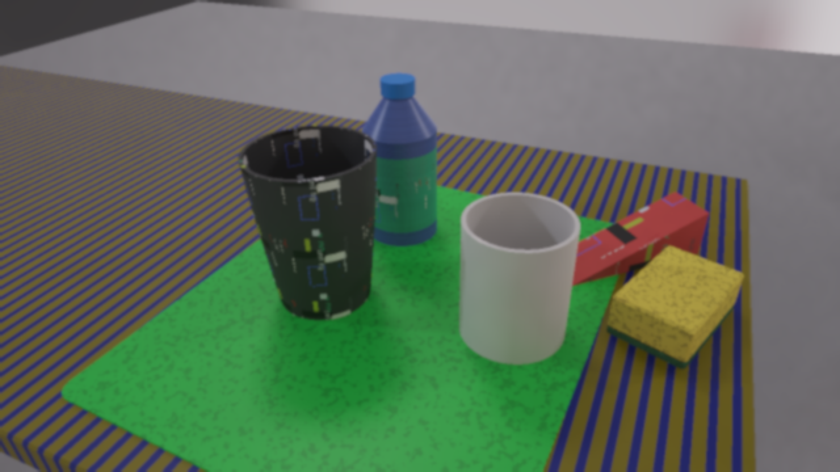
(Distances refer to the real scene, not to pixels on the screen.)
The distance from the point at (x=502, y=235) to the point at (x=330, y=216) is 5.2 inches.
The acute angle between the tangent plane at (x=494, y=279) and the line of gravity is 0 degrees.
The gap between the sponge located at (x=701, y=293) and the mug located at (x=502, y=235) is 1.3 inches.
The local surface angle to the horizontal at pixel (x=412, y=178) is 90 degrees.
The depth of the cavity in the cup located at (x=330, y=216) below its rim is 4.9 inches.
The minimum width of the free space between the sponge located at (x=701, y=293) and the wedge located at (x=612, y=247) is 0.7 inches.
